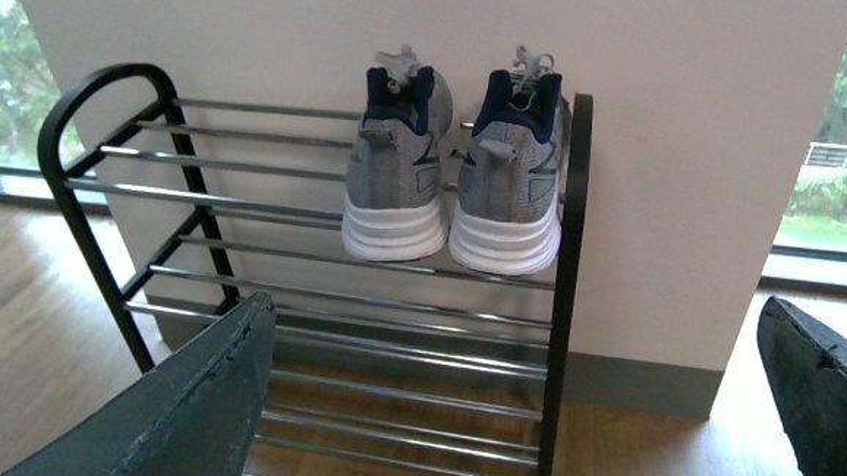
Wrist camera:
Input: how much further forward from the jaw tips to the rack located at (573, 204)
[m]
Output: 0.311 metres
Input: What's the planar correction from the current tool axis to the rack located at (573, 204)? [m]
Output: 0.073 metres right; 0.175 metres down
